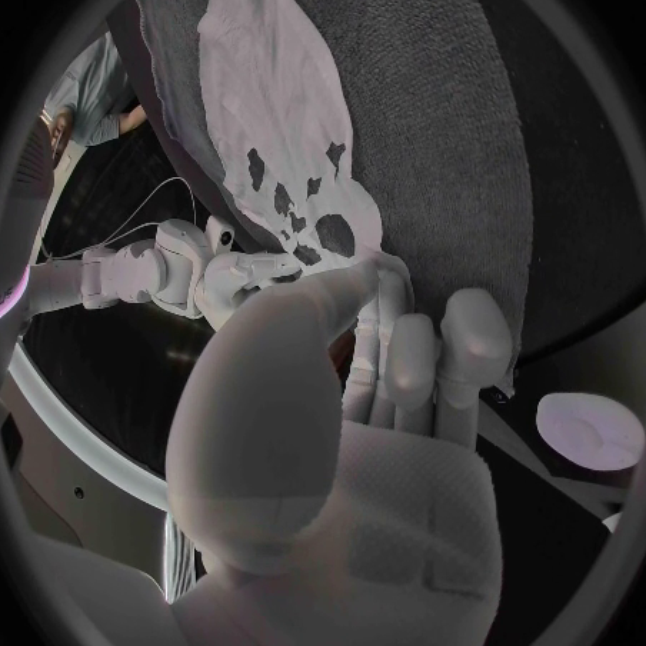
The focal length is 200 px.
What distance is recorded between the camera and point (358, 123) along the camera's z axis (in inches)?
2.51

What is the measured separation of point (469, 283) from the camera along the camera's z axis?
0.258 feet

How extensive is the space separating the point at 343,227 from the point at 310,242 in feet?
0.194

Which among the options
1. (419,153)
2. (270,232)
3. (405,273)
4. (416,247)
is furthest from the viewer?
(270,232)

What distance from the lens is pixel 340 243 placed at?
14.0 centimetres

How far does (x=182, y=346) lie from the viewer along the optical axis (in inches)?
40.93

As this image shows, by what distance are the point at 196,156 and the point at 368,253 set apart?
269 mm

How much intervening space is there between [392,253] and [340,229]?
0.039 meters

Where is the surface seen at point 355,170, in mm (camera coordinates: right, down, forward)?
(15, -59, 83)

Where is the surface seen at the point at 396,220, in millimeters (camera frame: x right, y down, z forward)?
(37, -41, 89)

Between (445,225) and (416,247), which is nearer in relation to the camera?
(445,225)

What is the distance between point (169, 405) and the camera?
1.043m

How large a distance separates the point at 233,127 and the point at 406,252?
0.143 m

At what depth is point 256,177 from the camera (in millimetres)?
150

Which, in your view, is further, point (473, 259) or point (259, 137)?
point (259, 137)

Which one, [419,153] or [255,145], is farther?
[255,145]

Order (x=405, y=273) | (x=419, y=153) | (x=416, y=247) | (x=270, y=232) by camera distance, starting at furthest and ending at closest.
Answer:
(x=270, y=232) > (x=405, y=273) > (x=416, y=247) > (x=419, y=153)

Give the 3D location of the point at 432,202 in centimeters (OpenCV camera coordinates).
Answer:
(4.5, -4.1, 6.8)

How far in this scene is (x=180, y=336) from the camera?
40.86 inches

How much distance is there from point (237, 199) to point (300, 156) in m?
0.168

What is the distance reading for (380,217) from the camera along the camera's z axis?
0.310ft

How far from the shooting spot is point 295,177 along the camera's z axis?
0.384 ft
